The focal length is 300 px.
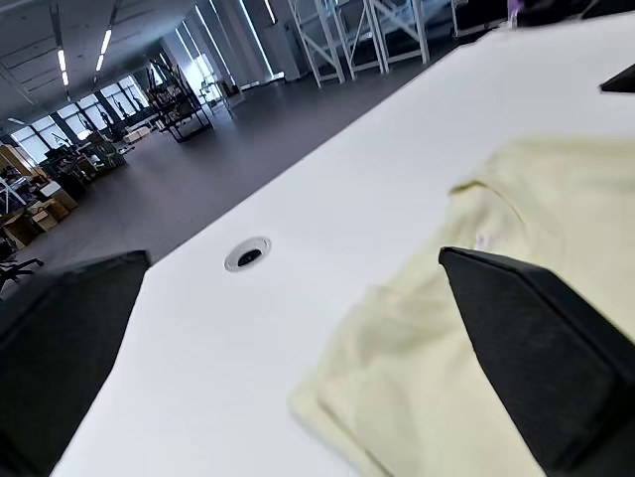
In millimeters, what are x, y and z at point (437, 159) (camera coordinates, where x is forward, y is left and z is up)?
(383, -154, 117)

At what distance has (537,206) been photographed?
0.24 meters

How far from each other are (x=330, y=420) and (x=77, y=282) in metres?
0.16

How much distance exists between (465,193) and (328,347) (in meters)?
0.20

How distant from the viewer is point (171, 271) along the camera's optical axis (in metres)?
0.44

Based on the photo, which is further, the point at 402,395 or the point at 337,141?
the point at 337,141

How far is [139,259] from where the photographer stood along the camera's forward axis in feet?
0.30

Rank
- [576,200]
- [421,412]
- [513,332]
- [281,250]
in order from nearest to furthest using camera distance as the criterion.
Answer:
1. [513,332]
2. [421,412]
3. [576,200]
4. [281,250]

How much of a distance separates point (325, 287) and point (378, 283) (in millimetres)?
51

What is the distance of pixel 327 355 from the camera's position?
21.5 cm

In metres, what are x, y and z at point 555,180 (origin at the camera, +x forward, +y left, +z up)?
(0.258, -0.206, 0.061)

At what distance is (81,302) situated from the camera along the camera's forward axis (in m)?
0.07

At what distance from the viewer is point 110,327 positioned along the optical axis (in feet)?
0.26

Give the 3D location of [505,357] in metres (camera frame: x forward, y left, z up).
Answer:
(0.070, -0.044, -0.025)

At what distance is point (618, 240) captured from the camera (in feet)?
0.62

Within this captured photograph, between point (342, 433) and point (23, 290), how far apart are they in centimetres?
16.3

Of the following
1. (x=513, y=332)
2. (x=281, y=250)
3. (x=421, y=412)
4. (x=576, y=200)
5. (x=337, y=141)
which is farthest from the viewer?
(x=337, y=141)

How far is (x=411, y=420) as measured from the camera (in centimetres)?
15.9

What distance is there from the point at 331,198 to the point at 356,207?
60 mm

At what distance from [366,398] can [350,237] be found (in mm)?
180

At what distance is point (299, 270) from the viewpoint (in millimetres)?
316

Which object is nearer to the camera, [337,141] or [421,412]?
[421,412]
